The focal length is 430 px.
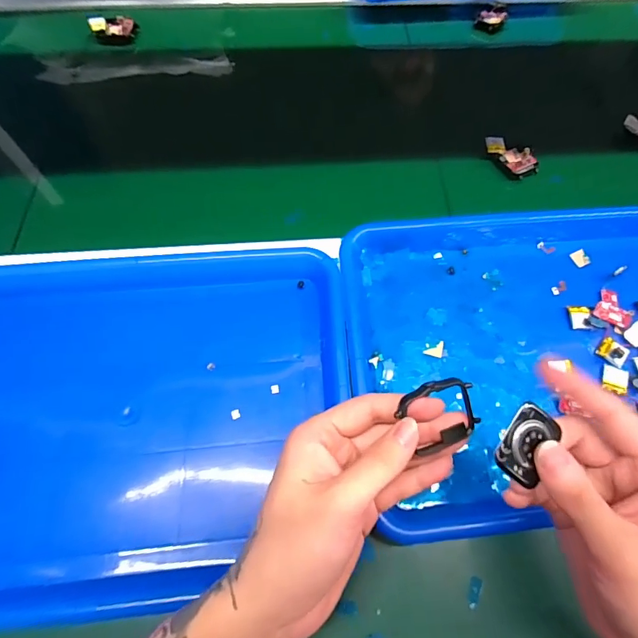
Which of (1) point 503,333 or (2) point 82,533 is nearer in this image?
(1) point 503,333

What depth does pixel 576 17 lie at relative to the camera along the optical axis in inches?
23.15

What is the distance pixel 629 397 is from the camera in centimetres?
32.0

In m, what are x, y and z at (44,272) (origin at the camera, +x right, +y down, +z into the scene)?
(-0.254, -0.045, 0.430)

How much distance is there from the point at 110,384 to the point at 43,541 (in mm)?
141

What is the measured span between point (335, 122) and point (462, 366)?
1078mm

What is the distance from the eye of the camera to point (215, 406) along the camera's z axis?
20.21 inches

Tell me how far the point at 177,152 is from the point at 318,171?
410 millimetres

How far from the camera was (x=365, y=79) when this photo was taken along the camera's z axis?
113.1cm

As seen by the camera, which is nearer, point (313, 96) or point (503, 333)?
point (503, 333)

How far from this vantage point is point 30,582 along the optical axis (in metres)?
0.38

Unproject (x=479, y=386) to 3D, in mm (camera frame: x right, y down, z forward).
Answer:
(130, 53, 332)

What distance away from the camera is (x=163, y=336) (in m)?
0.50

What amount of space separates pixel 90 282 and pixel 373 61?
0.97 meters

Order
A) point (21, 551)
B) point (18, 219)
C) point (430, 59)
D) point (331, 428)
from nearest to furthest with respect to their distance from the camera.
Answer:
point (331, 428) → point (21, 551) → point (18, 219) → point (430, 59)

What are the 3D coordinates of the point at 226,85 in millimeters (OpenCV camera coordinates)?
(-234, -612, 1119)

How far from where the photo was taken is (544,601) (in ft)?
0.96

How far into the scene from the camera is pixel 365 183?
4.452ft

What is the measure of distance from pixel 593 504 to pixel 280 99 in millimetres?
1219

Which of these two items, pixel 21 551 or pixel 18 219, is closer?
pixel 21 551

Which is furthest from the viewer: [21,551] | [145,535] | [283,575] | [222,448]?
[222,448]

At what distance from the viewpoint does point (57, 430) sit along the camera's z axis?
0.43 m

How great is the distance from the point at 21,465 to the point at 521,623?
0.41m
